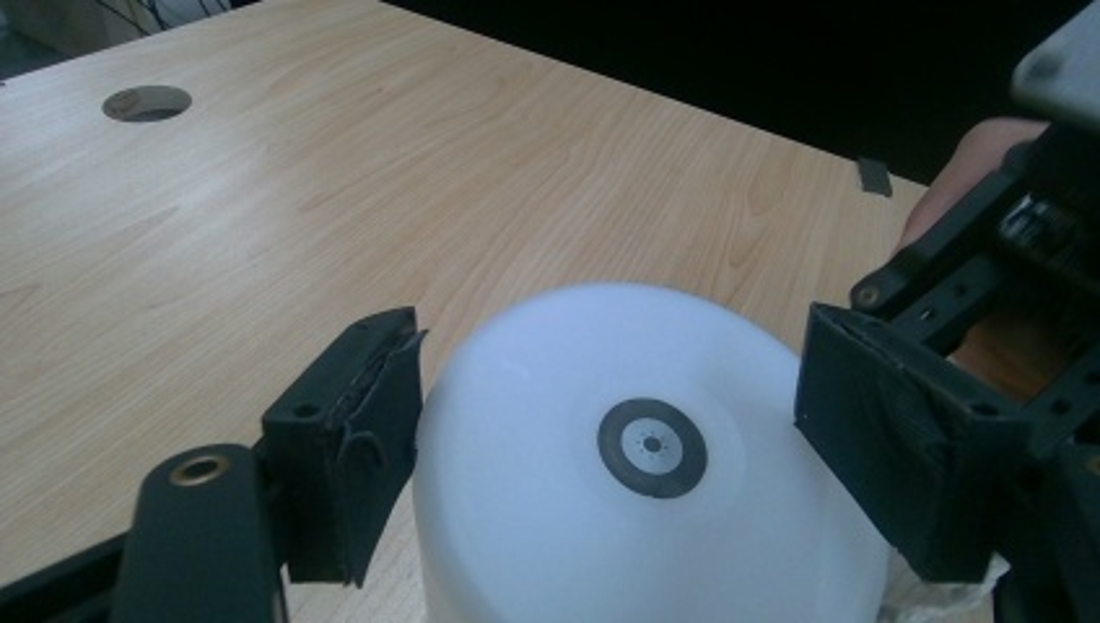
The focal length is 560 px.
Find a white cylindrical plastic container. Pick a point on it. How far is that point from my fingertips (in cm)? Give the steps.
Where the fingertips would meet: pixel (601, 344), depth ≈ 11.2 cm
White cylindrical plastic container: pixel (629, 494), depth ≈ 9.1 cm
Forward = object depth - fingertip depth = 9.1 - 11.2 = -2.1 cm
Right of the fingertips ≈ 0.3 cm
Down from the fingertips ≈ 2.3 cm
Distance = √(forward² + right² + down²) = √((-2.1)² + 0.3² + 2.3²) = 3.1 cm
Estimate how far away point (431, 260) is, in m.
0.293
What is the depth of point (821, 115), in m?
0.539
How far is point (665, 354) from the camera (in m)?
0.111
